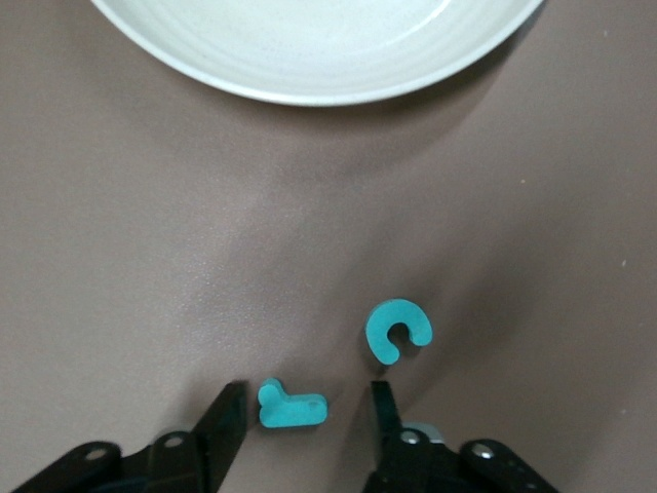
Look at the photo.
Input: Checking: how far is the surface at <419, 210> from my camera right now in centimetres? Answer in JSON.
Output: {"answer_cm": 16.0}
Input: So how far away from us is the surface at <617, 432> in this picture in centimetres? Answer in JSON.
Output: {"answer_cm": 15.8}
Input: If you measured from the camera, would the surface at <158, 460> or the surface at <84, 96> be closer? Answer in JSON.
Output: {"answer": "surface at <158, 460>"}
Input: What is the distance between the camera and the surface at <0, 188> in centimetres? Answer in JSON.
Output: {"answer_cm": 15.6}
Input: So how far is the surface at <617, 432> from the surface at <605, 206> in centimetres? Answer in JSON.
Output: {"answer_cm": 9.1}
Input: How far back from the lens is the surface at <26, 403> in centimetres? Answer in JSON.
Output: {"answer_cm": 15.3}
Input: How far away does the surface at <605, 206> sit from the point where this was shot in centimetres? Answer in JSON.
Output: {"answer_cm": 16.2}
